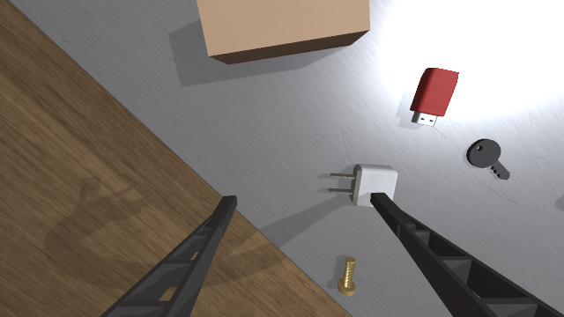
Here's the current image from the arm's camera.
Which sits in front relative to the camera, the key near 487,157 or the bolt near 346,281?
The key.
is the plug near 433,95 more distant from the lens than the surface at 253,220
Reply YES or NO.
NO.
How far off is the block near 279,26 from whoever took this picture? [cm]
12 cm.
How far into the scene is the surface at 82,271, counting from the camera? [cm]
119 cm.
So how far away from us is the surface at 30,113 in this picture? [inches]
38 in.
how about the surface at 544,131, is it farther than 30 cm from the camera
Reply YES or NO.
NO.
